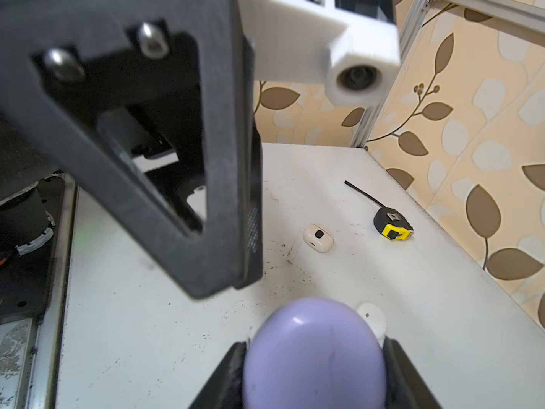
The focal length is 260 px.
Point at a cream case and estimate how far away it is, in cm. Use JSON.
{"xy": [318, 236], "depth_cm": 44.7}
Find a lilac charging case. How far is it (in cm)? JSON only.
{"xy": [315, 369], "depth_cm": 8.1}
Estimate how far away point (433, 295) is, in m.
0.469
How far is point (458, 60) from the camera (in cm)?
62.4
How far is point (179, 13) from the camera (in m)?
0.064
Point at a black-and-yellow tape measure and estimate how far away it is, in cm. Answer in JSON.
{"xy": [394, 229], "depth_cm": 53.1}
